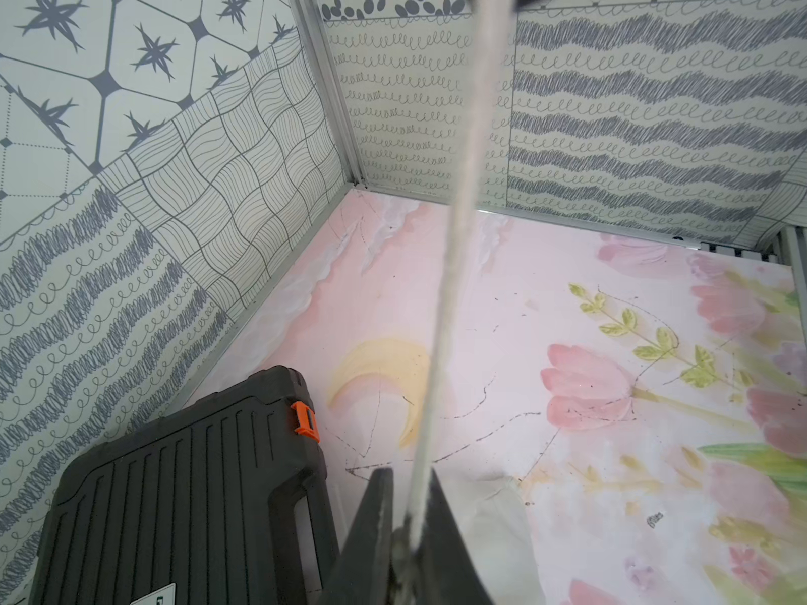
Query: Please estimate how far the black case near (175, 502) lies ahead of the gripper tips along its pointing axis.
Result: 15.0 centimetres
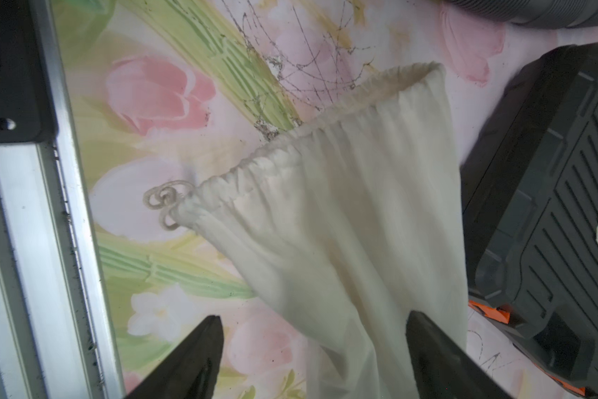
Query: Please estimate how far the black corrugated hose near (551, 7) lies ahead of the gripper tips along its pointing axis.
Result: 25.1 centimetres
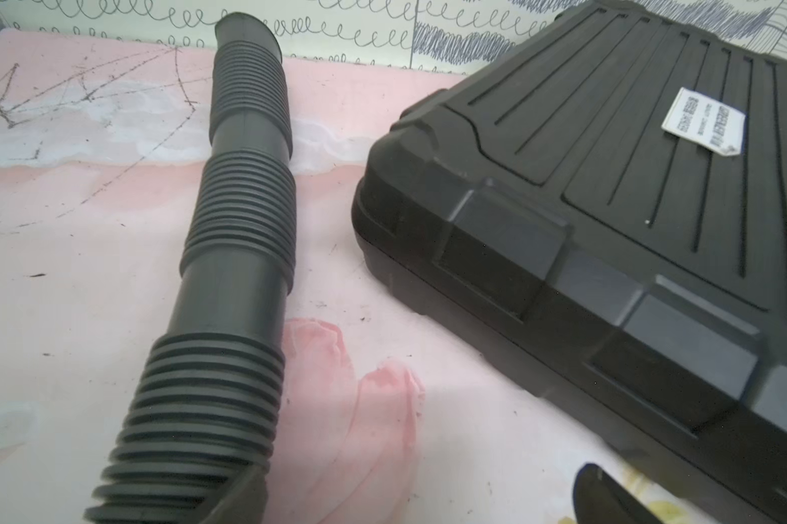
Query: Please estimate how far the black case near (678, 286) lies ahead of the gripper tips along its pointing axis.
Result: 3.9 centimetres
